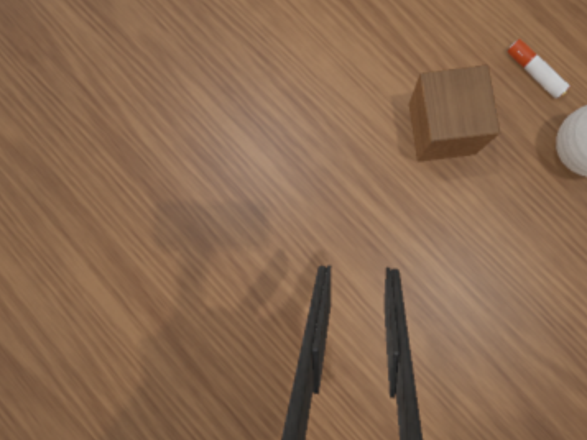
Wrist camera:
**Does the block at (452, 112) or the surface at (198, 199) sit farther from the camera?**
The surface at (198, 199), by depth.

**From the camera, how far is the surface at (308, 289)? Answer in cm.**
The depth is 25.8 centimeters.

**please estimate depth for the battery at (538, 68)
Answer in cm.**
I'd estimate 24.3 centimeters.

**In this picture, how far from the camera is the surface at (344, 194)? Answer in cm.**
Estimated at 26.1 centimeters.

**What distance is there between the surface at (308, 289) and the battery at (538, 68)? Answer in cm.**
They're about 20.0 centimeters apart.

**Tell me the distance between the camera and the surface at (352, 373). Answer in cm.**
24.9 centimeters.

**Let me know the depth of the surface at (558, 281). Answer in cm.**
Close to 23.7 centimeters.

